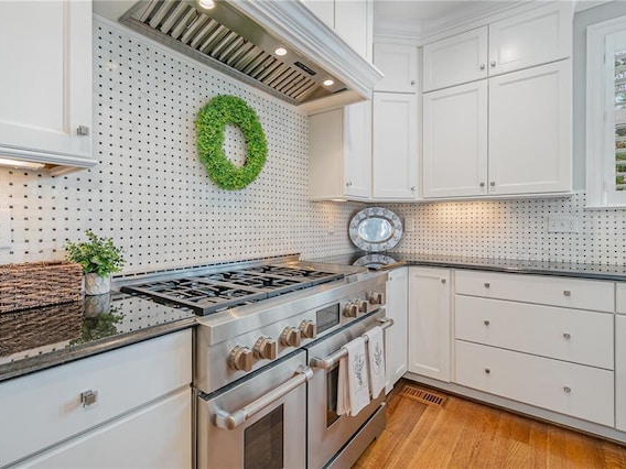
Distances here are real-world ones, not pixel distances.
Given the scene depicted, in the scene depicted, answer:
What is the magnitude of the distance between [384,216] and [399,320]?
1.01m

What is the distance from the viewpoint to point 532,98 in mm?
2259

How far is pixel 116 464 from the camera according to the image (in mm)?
795

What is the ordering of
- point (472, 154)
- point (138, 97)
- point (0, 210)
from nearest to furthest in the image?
1. point (0, 210)
2. point (138, 97)
3. point (472, 154)

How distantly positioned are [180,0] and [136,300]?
1.12 metres

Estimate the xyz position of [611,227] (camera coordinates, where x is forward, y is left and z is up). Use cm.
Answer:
(226, -197, 5)

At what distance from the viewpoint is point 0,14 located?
0.82m

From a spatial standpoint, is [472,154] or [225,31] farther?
[472,154]

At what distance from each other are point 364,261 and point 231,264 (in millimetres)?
1021

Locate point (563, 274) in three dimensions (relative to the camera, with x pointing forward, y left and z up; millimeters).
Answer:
(1993, -1467, -235)

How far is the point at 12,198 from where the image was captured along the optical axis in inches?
43.3

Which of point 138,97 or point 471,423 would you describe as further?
point 471,423

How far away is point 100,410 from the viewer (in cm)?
76

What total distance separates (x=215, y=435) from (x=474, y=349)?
1.93m

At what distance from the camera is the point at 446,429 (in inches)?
80.3

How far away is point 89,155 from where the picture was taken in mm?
1007

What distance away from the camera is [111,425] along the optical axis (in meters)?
0.79

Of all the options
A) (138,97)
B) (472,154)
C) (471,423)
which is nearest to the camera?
(138,97)

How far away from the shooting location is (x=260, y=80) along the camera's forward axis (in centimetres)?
192

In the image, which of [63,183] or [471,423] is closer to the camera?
[63,183]

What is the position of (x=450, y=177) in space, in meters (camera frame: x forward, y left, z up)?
(2.58, -1.05, 0.43)

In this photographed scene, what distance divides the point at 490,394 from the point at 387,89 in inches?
90.9

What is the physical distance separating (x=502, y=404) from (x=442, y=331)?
0.57 metres
